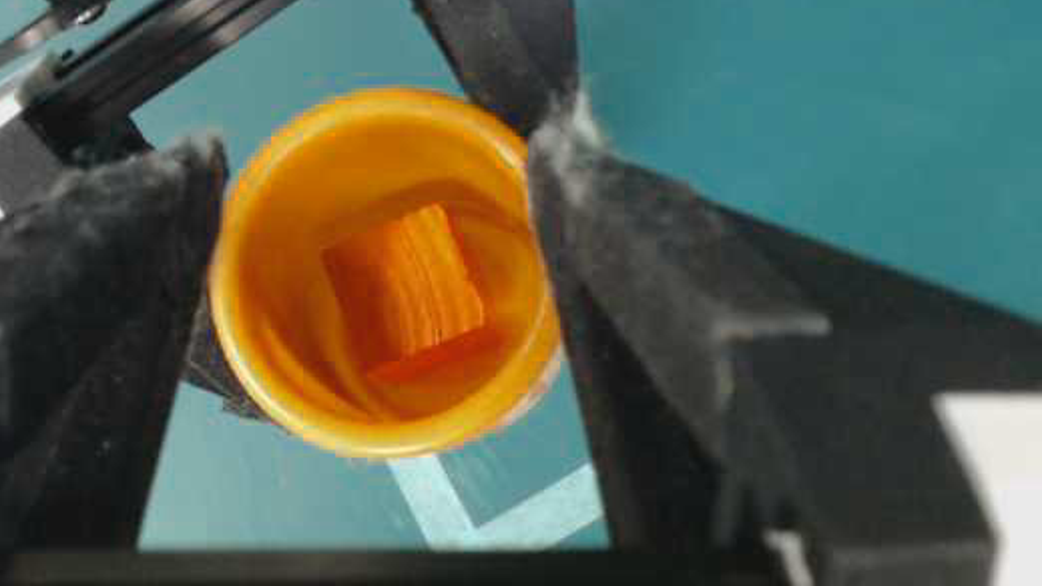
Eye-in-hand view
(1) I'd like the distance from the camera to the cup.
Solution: 17.3 cm
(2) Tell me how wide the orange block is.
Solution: 1.8 cm
